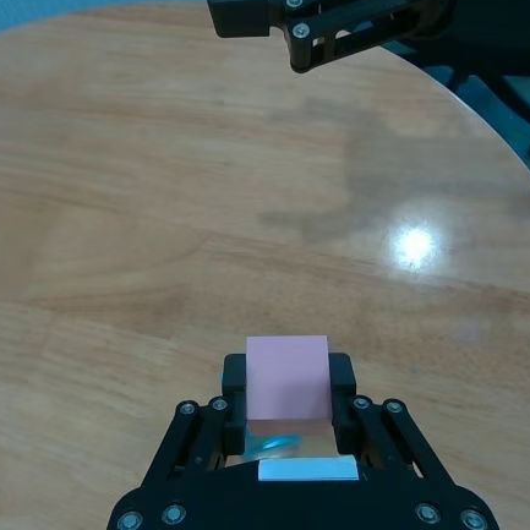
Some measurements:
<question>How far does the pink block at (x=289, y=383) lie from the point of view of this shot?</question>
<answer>About 168 millimetres.</answer>
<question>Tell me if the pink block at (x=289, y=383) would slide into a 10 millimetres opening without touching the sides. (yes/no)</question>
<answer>No.</answer>
